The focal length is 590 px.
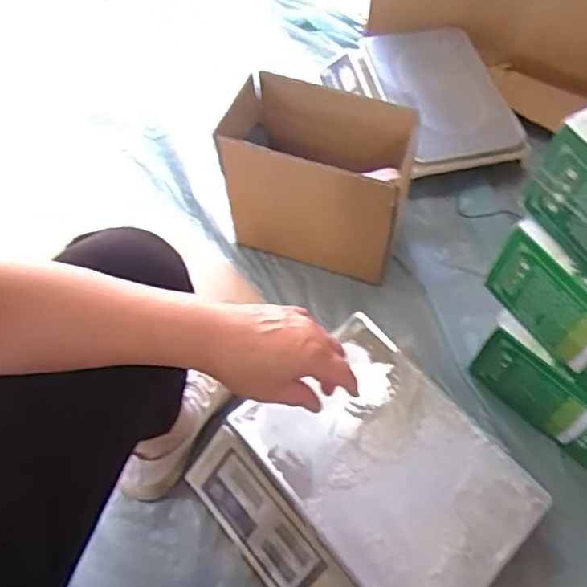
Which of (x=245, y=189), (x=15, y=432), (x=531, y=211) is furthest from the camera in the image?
(x=245, y=189)

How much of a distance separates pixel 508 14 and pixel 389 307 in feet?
2.423

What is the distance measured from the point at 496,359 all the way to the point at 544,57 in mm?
773

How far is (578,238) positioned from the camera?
61.6cm

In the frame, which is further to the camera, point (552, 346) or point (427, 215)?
point (427, 215)

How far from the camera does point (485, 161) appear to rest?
1.036 meters

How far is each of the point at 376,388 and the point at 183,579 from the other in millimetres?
328

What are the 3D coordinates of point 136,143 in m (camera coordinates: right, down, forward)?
(-0.303, -0.294, 1.149)

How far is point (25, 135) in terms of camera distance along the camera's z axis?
61.11 inches

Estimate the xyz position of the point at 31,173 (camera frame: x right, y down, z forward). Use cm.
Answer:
(-68.5, -32.2, 159.1)

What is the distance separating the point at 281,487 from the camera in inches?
28.69

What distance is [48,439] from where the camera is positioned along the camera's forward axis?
1.701ft

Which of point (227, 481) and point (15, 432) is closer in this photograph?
point (15, 432)

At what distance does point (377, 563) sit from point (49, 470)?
14.23 inches

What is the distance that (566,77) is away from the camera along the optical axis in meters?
1.216

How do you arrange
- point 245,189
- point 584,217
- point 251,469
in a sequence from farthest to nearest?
point 245,189, point 251,469, point 584,217

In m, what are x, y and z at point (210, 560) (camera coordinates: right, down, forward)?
(-0.099, 0.328, 0.781)

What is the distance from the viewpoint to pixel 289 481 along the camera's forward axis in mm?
722

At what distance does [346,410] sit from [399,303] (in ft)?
0.907

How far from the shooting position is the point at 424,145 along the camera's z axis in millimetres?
976

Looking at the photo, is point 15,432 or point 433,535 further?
point 433,535

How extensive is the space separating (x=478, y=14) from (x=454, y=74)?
24.1cm

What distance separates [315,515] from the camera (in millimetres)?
698
